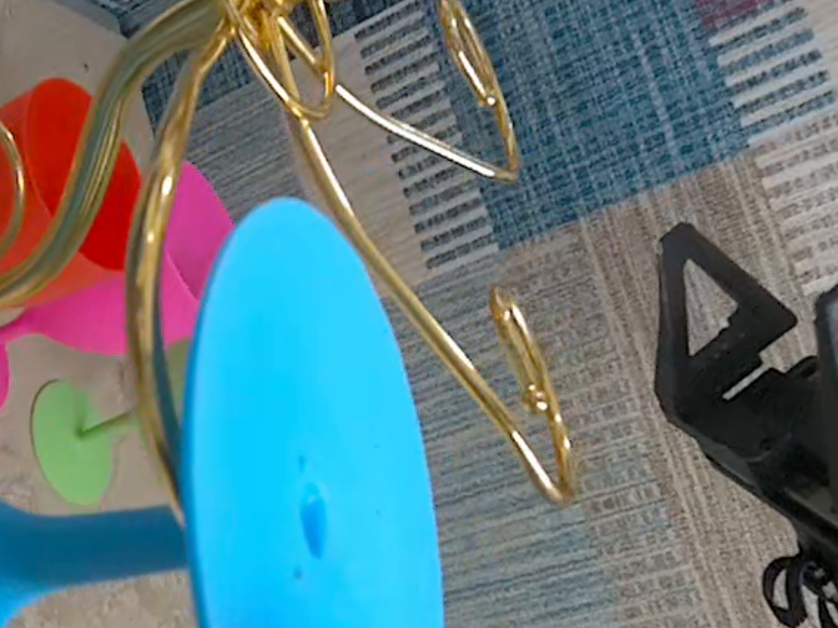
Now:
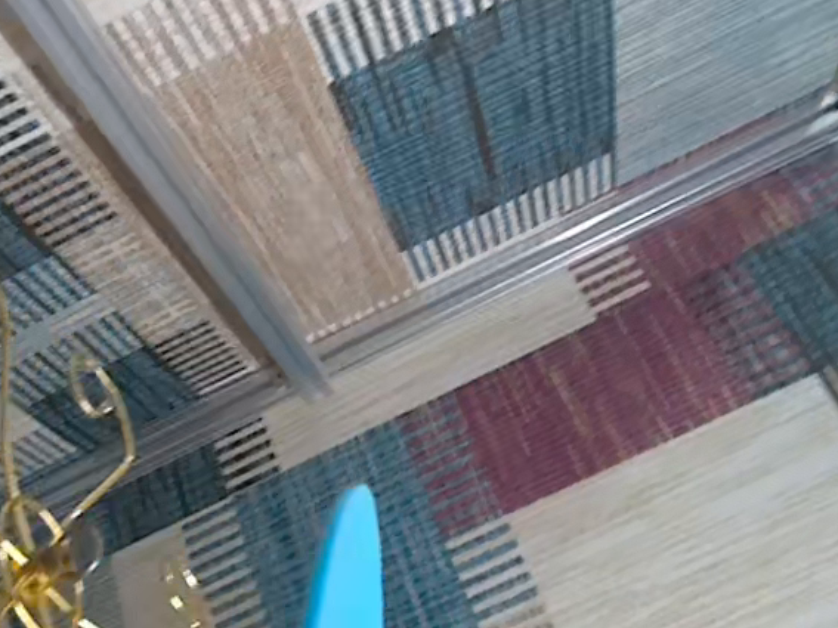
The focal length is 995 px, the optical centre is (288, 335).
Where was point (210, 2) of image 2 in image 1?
out of view
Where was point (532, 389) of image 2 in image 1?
out of view
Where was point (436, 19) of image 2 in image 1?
out of view
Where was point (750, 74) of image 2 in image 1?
out of view
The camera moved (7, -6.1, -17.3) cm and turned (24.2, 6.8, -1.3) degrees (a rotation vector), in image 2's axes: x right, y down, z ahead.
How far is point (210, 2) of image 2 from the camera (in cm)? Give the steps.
In image 1: out of view, so can't triangulate
Estimated depth ≈ 64.1 cm
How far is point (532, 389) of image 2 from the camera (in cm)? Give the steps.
In image 1: out of view, so can't triangulate
Estimated depth ≈ 100.1 cm
